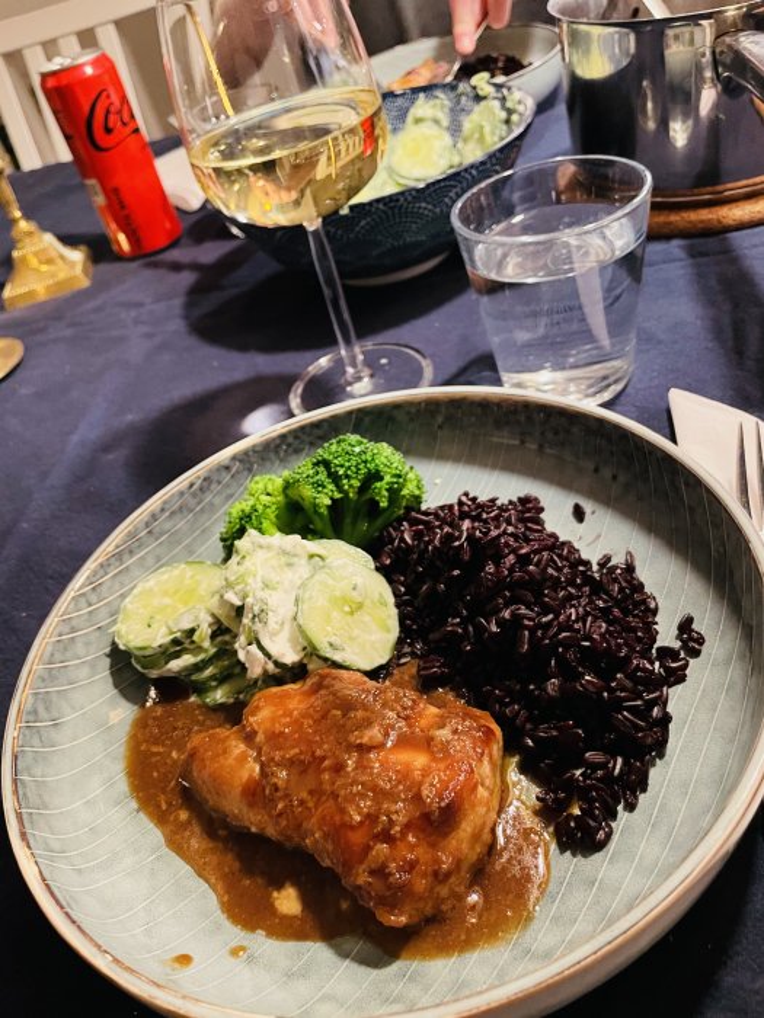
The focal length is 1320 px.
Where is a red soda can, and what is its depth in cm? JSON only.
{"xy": [111, 153], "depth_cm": 79.4}
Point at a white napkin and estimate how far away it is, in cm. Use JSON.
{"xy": [715, 437], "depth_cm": 50.6}
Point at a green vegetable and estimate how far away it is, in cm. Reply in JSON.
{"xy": [329, 495], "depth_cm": 50.9}
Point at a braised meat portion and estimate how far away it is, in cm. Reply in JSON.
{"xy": [361, 786], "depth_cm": 41.0}
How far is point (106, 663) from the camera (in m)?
0.496
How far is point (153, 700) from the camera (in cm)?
48.7
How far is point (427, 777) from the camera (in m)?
0.408
